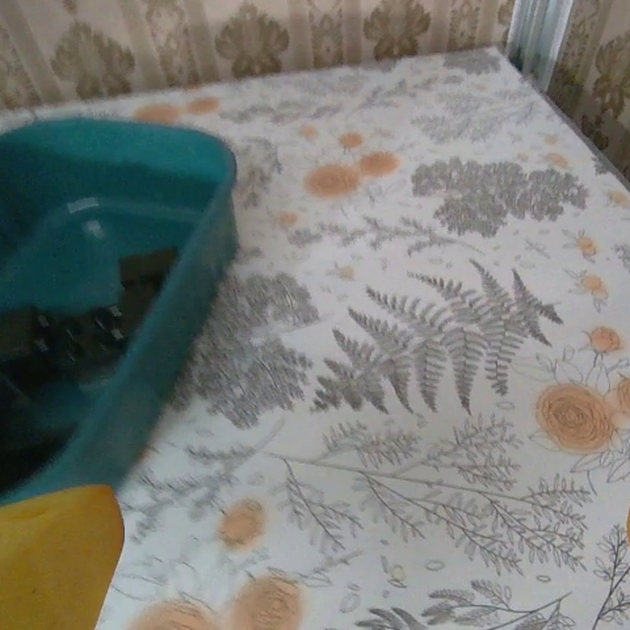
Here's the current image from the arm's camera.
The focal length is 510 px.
How far is the dark teal tray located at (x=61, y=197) laterally from where the fingertips are?
left by 21.0 centimeters
How far is the dark teal tray from where the picture was taken?
34.7 centimeters
